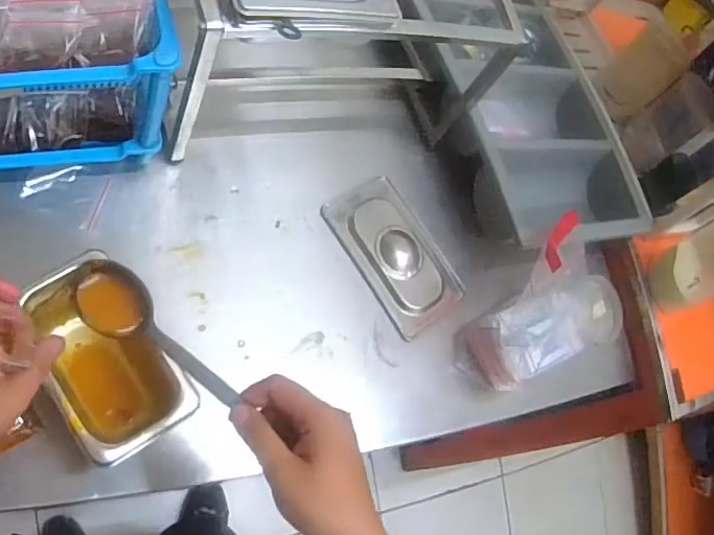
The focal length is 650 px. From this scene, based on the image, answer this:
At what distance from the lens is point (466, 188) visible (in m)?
0.839

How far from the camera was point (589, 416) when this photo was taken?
1.062 m

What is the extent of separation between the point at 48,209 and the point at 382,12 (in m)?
0.397

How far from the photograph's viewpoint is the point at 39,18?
499 mm

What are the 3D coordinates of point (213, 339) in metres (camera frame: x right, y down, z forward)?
(-0.146, 0.073, 0.641)

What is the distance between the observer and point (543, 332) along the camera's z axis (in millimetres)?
689

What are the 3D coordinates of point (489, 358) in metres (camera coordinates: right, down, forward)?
(0.159, 0.097, 0.731)

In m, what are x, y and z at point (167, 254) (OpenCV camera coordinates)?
(-0.197, -0.014, 0.649)

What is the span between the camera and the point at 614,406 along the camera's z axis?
101.3 cm

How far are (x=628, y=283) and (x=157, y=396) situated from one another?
694mm

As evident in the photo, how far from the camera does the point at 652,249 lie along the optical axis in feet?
3.038

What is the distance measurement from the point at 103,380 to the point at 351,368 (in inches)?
10.41

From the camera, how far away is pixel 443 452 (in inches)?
53.29

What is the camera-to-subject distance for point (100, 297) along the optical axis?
1.228 ft

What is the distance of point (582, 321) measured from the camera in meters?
0.766
